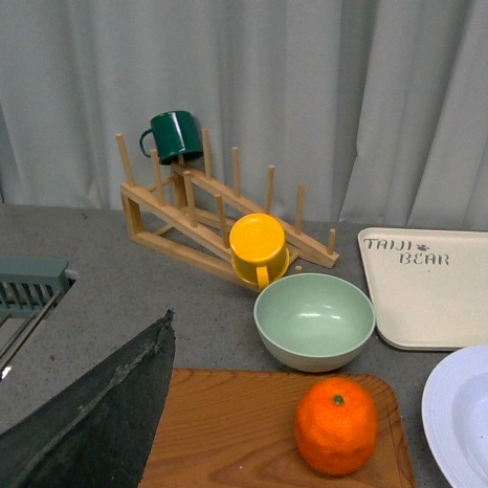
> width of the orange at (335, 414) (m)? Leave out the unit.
0.067
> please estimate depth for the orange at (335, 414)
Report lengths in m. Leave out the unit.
0.334
